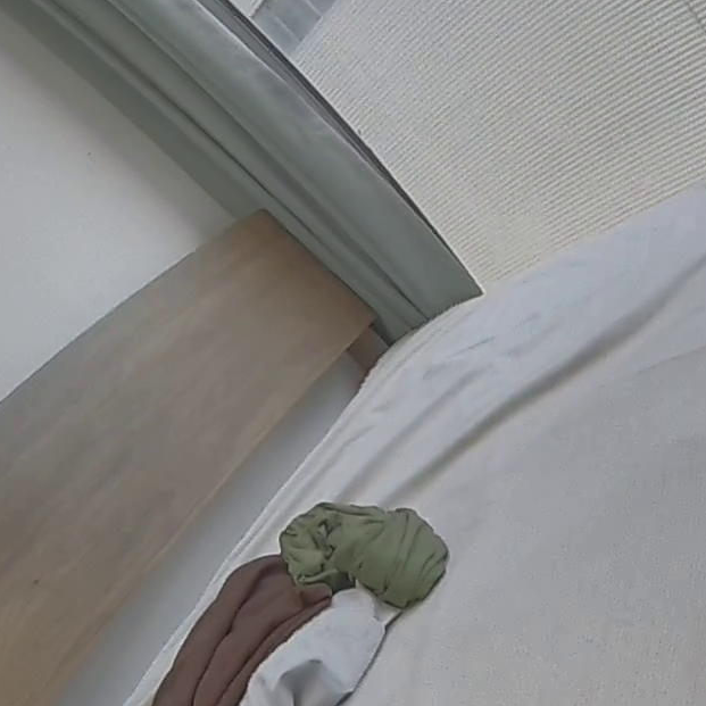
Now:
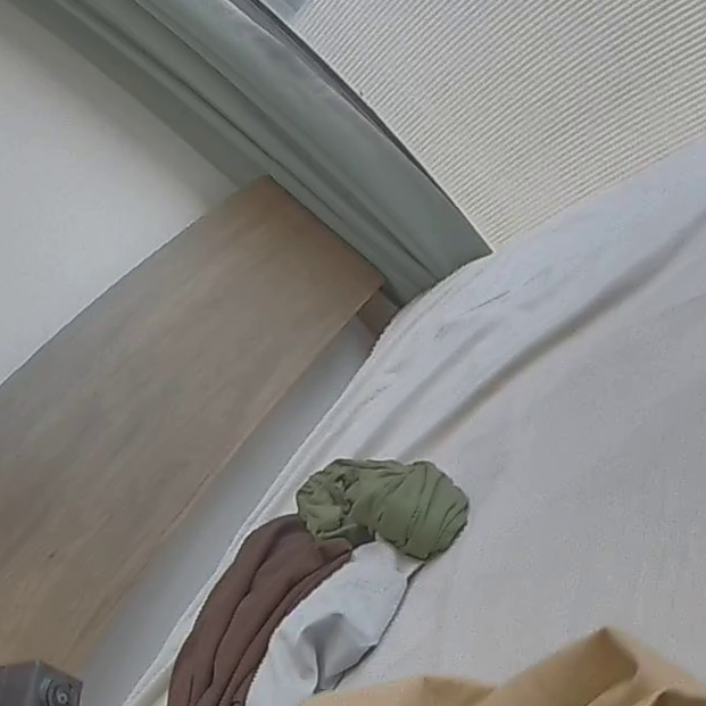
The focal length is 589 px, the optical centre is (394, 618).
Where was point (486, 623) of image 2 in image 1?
[458, 677]
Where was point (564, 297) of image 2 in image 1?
[549, 346]
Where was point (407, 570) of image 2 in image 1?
[385, 618]
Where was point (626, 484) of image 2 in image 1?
[599, 545]
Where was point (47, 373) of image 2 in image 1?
[38, 399]
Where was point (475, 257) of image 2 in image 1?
[465, 298]
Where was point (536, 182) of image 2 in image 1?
[527, 226]
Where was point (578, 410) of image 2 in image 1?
[556, 466]
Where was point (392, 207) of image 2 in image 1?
[386, 246]
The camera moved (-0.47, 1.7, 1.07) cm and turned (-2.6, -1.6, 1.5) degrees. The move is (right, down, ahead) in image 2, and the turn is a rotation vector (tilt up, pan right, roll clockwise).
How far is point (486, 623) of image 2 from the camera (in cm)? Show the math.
Match in image 1: (458, 677)
Lens distortion: small
Without the rotation = (458, 677) rotated by (2.6, 1.6, -1.5) degrees = (476, 648)
Shift in y = 648 - 623 = 25 px
Pixels from centre = 648 - 618 = 30 px
Depth = (focal length × move down - pixels from centre × move ahead) / shift = (589 × 1.7 - 30 × 1.07) / 25 = (1001.3 - 32.1) / 25 = 969.2 / 25 = 38.8 cm
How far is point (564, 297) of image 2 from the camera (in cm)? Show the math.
Match in image 1: (549, 346)
Lens distortion: too large to triangulate
Estimated depth ≈ 65.4 cm
